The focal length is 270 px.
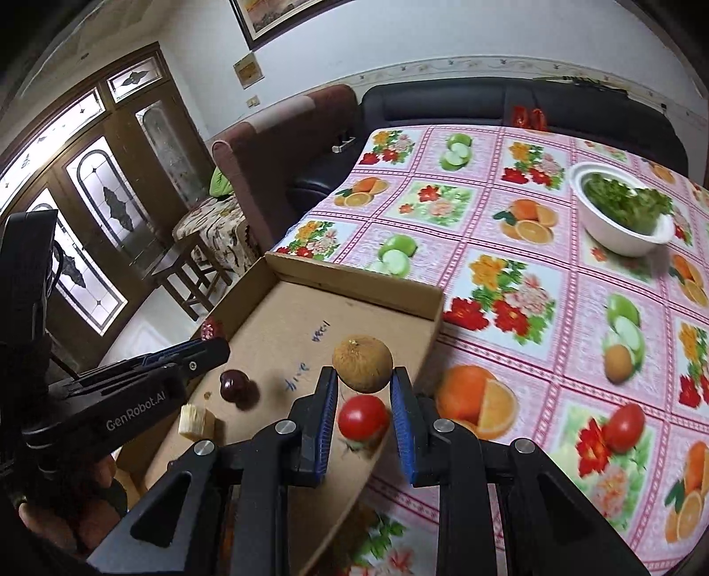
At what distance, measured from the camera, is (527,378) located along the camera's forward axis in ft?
0.550

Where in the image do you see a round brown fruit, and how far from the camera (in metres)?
[362, 363], 0.109 metres

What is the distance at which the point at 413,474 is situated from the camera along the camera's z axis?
0.061 metres

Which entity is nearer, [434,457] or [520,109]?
[434,457]

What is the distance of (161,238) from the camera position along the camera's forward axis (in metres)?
2.316

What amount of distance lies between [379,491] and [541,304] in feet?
0.642

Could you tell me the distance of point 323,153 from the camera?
53.46 inches

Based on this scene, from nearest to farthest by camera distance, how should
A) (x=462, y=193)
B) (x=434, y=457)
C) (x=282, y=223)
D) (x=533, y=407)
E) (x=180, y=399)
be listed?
1. (x=434, y=457)
2. (x=180, y=399)
3. (x=533, y=407)
4. (x=462, y=193)
5. (x=282, y=223)

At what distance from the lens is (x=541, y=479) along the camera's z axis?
48mm

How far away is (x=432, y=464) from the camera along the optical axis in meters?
0.063

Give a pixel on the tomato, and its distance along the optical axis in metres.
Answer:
(364, 418), 0.157 metres

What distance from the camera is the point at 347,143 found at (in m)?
1.348

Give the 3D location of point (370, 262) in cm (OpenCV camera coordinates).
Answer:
(0.9, -4.5, 29.2)

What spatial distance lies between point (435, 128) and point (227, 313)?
43.5 cm

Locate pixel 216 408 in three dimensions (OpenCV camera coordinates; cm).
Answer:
(-13.3, 9.5, 21.3)

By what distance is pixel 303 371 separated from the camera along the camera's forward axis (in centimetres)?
21.9

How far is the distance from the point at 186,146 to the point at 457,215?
3.268 meters

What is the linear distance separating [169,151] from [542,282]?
333.8 centimetres

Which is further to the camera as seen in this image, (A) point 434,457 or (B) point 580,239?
(B) point 580,239
